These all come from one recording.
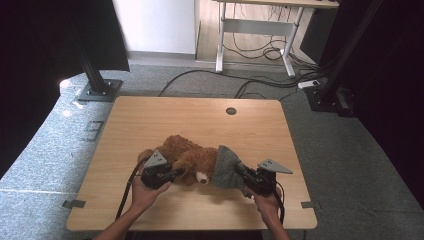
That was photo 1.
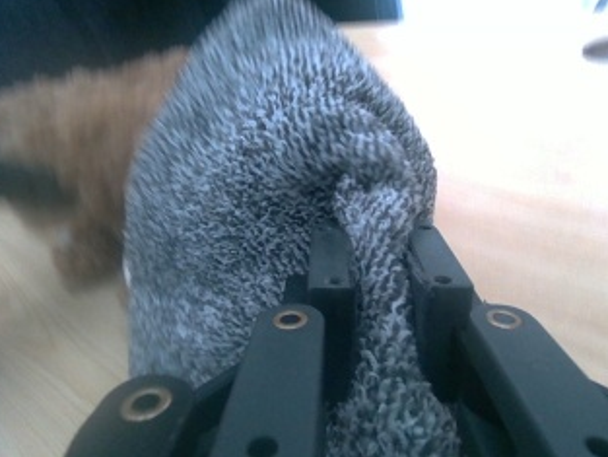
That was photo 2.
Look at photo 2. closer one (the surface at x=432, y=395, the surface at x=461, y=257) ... the surface at x=432, y=395
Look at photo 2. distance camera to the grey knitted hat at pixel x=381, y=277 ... 3.3 inches
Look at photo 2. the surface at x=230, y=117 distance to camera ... 4.5 inches
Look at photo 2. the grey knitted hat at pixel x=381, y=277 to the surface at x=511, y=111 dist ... 11.5 inches
